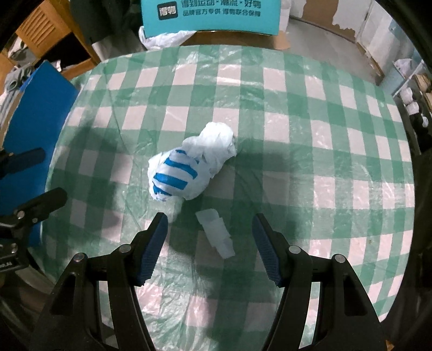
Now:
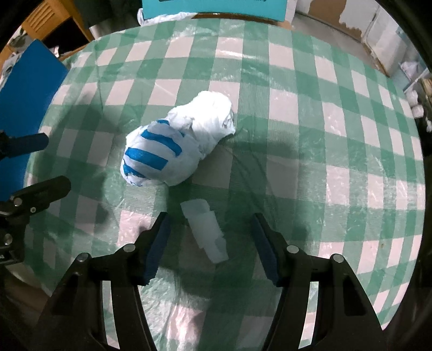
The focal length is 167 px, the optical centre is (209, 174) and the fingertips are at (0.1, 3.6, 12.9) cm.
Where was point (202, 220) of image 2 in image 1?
[213, 225]
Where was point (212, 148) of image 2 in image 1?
[219, 169]
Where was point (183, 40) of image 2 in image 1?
[187, 68]
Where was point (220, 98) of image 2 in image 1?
[224, 129]
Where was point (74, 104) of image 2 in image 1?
[91, 126]
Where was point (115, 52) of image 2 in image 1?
[125, 76]
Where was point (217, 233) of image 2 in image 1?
[225, 234]
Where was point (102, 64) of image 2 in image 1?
[113, 88]
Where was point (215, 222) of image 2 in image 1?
[223, 226]
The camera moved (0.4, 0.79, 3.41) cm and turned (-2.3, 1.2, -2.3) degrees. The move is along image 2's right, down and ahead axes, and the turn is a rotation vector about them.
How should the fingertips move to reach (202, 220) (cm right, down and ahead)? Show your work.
Match in image 1: (213, 225)
Lens distortion: small
With the camera's turn undone = (213, 225) rotated by (2.3, -1.2, 2.3) degrees = (208, 218)
Parallax in x = 208 - 202 = 6 px, too small to triangulate
Depth ≈ 11.3 cm
Right of the camera = (x - centre x) * depth / focal length = (202 - 209) * 11.3 / 167 = -0.5 cm
Down from the camera = (y - centre y) * depth / focal length = (220 - 174) * 11.3 / 167 = 3.1 cm
Offset = (right, down, depth) - fingertips = (-0.5, 3.1, 11.3) - (0.1, 3.6, 12.9) = (-0.6, -0.5, -1.6) cm
Between the fingers? yes
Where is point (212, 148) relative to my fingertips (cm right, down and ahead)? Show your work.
Match in image 1: (219, 169)
Lens distortion: small
With the camera's turn undone = (219, 169) rotated by (2.3, -1.2, 2.3) degrees = (216, 163)
Parallax in y = 163 - 148 = 15 px
Pixels from centre = 163 - 174 = -11 px
Depth = (focal length * move down - pixels from centre * move ahead) / parallax = (167 * 0.79 - (-11) * 3.41) / 15 = (131.93 - (-37.51)) / 15 = 169.44 / 15 = 11.3 cm
Right of the camera = (x - centre x) * depth / focal length = (212 - 209) * 11.3 / 167 = 0.2 cm
Down from the camera = (y - centre y) * depth / focal length = (148 - 174) * 11.3 / 167 = -1.8 cm
Offset = (right, down, depth) - fingertips = (0.2, -1.8, 11.3) - (0.1, 3.6, 12.9) = (0.1, -5.4, -1.6) cm
Between the fingers? no
